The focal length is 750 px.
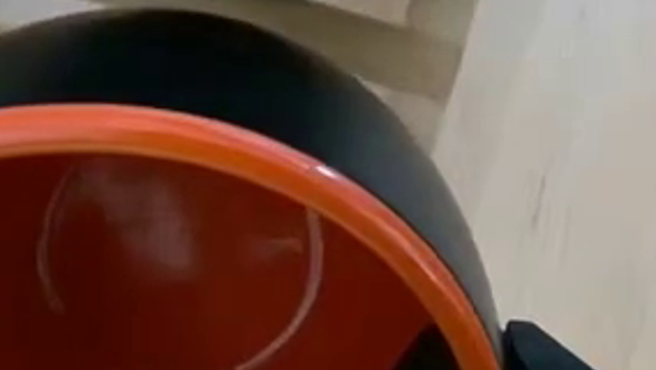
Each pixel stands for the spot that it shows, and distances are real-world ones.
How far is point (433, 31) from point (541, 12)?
18.4cm

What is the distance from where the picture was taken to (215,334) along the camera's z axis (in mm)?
156

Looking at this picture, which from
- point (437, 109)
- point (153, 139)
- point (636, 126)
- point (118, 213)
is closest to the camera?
point (153, 139)

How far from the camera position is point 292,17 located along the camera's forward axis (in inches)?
7.28

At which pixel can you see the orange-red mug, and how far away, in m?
(100, 317), 0.156 m

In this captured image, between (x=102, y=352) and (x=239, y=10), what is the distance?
8.6 cm

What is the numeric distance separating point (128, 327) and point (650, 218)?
26.9 cm

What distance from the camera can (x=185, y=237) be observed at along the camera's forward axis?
0.503 ft

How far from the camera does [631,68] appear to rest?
1.122 feet

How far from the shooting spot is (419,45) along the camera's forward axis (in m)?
0.183

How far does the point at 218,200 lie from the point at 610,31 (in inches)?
10.11

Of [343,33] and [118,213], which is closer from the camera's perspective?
[118,213]

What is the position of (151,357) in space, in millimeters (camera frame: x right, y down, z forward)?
(-36, 35, 156)

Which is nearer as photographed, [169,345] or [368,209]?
[368,209]

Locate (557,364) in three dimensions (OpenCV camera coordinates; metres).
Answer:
(0.027, 0.021, 0.086)

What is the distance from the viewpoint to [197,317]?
0.511ft

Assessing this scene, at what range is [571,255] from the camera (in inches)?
13.61

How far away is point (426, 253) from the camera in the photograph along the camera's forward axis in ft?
0.253
